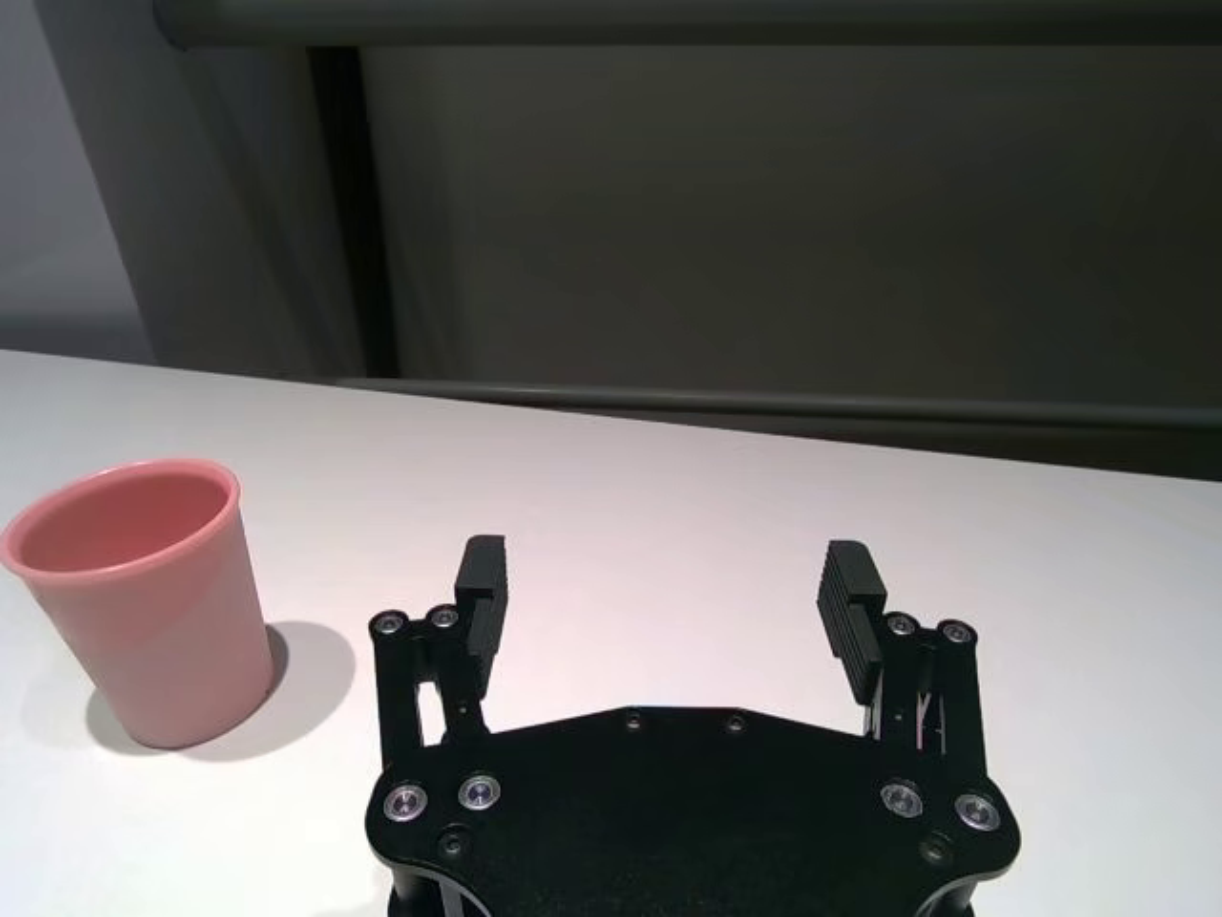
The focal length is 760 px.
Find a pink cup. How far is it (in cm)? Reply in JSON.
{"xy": [90, 572], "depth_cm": 21.5}
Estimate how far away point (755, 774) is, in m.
0.108
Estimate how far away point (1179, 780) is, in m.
0.252
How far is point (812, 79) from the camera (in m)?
0.776
